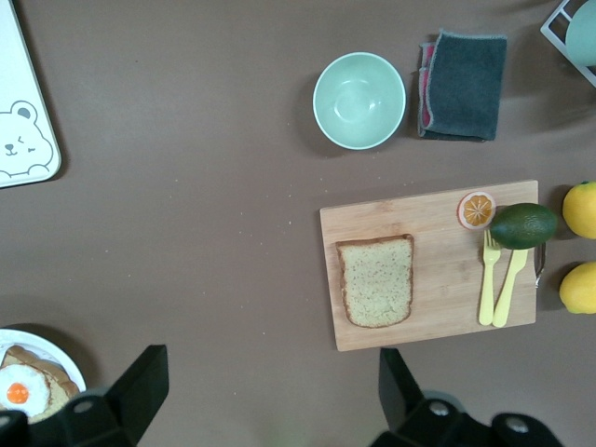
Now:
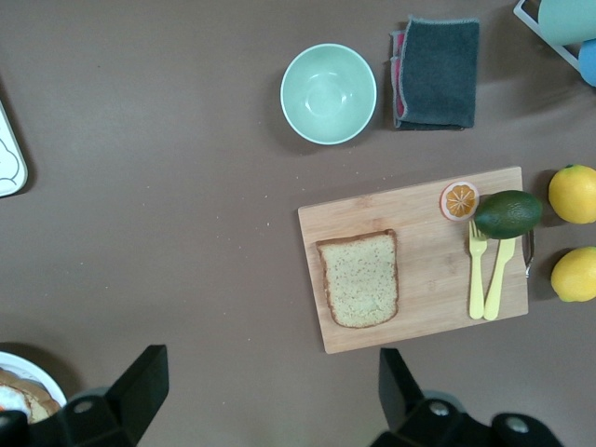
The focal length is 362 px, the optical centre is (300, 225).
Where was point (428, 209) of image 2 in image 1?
[446, 217]
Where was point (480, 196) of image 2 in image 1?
[497, 207]
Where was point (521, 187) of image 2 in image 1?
[536, 200]
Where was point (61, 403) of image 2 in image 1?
[79, 387]
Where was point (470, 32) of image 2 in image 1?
[498, 47]
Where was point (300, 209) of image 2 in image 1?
[322, 209]
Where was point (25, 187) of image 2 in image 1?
[57, 174]
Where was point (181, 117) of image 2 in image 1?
[212, 115]
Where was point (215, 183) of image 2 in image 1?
[241, 181]
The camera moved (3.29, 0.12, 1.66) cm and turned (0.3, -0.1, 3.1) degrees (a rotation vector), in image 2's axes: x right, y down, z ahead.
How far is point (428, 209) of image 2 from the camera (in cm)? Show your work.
Same point in image 1: (446, 217)
Lens distortion: small
Corrected for the turn = (446, 217) rotated by (-0.3, 0.1, -3.1) degrees = (446, 211)
Shift in x = 446 - 428 = 18 px
Pixels from centre = 446 - 300 = 146 px
Depth = (focal length * move right - pixels from centre * move ahead) / shift = (362 * 3.29 - 146 * 1.66) / 18 = (1190.98 - 242.36) / 18 = 948.62 / 18 = 52.7 cm
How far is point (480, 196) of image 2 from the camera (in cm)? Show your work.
Same point in image 1: (497, 207)
Lens distortion: small
Corrected for the turn = (497, 207) rotated by (-0.3, 0.1, -3.1) degrees = (497, 198)
Shift in x = 497 - 480 = 17 px
Pixels from centre = 497 - 300 = 197 px
Depth = (focal length * move right - pixels from centre * move ahead) / shift = (362 * 3.29 - 197 * 1.66) / 17 = (1190.98 - 327.02) / 17 = 863.96 / 17 = 50.8 cm
